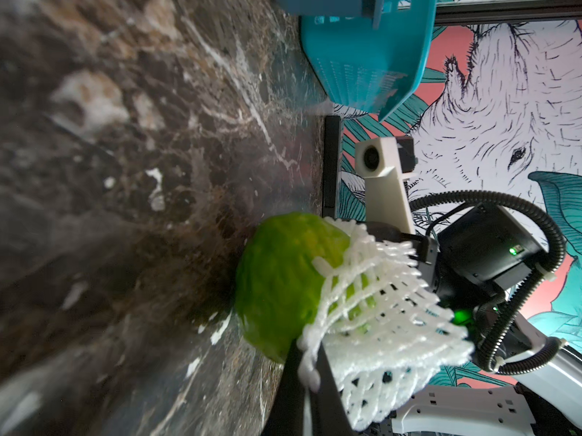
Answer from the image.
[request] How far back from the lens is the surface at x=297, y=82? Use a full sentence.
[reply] The camera is separated from the surface at x=297, y=82 by 23.0cm.
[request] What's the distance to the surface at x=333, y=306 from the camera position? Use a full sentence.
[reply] From the viewpoint of this photo, the surface at x=333, y=306 is 9.5cm away.
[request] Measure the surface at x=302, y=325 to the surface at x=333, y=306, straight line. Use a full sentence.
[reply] The Euclidean distance from the surface at x=302, y=325 to the surface at x=333, y=306 measures 1.4cm.
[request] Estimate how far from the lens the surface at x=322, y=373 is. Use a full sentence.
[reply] From the lens, the surface at x=322, y=373 is about 7.5cm away.
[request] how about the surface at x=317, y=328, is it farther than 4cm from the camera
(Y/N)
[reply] Y
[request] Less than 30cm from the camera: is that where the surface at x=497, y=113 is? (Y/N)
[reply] N
